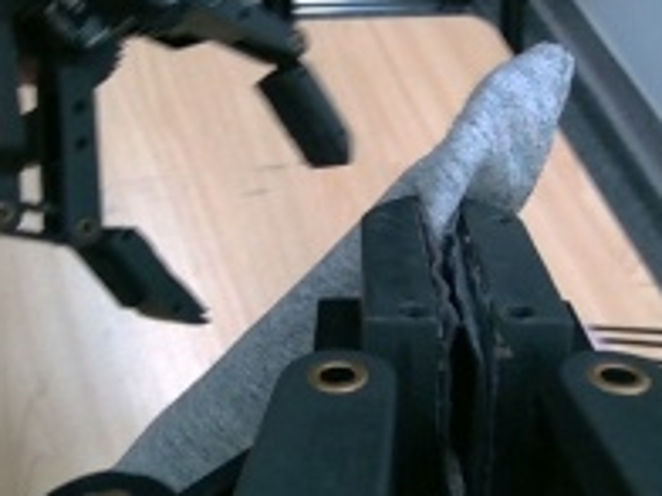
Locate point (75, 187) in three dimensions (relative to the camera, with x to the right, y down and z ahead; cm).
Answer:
(-7.0, -1.7, 20.8)

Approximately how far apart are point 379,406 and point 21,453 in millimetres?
377

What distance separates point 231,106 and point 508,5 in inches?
42.60

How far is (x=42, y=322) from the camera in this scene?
1.414 feet

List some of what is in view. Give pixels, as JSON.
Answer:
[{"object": "grey cloth", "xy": [494, 146]}]

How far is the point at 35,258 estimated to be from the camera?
0.450 meters

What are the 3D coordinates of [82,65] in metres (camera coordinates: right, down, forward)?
(-0.069, -0.051, 0.206)

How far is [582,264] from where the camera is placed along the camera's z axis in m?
0.578

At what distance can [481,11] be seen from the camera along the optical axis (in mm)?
1777

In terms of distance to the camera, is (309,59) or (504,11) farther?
(504,11)

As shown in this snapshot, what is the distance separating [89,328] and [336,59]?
0.311 meters

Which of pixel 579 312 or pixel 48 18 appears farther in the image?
pixel 579 312

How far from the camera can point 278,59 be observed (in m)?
0.257

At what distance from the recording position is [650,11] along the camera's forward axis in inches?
61.23

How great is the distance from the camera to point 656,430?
6.0 centimetres

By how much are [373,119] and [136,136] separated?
0.187 meters

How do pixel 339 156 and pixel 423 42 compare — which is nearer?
pixel 339 156

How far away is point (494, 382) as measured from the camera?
0.075 metres
